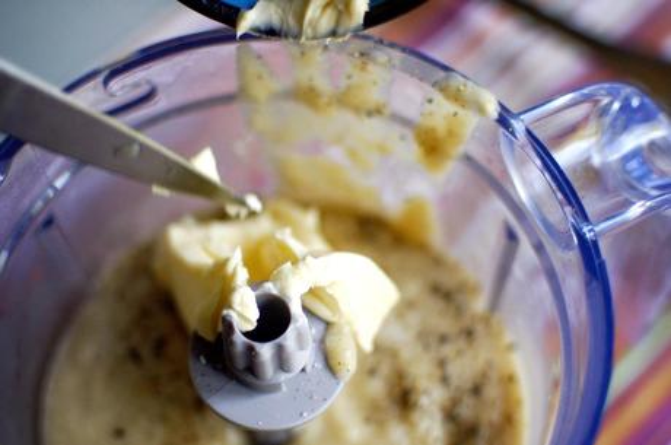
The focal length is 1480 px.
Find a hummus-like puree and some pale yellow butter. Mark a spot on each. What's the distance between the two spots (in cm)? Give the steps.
Hummus-like puree: pixel (377, 403), depth ≈ 45.0 cm
Pale yellow butter: pixel (279, 261), depth ≈ 42.9 cm
Difference in the image plane ≈ 5.2 cm
Depth difference = 45.0 - 42.9 = 2.1 cm
Total distance = √(difference in the image plane² + depth difference²) = √(5.2² + 2.1²) = 5.6 cm
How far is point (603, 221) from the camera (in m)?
0.40
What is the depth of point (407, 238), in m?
0.49
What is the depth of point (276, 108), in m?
0.47
